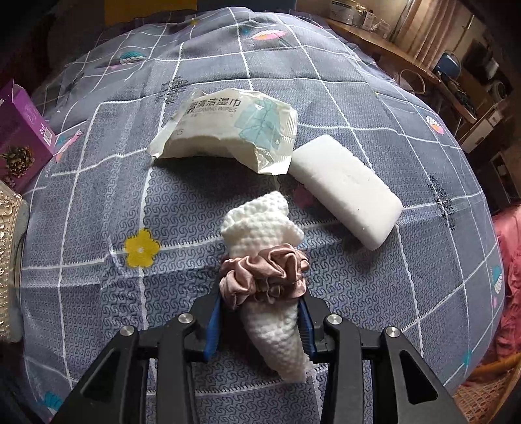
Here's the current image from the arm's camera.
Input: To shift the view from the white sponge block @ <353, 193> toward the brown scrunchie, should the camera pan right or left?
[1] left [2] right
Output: [1]
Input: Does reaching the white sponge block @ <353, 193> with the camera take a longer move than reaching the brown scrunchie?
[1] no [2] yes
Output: [2]
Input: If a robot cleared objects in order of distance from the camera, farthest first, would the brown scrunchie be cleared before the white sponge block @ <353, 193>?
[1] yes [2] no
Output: [2]
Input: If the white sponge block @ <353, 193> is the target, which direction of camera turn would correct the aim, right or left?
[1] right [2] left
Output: [1]
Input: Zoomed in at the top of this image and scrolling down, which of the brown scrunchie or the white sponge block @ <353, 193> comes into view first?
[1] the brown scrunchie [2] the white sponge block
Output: [2]
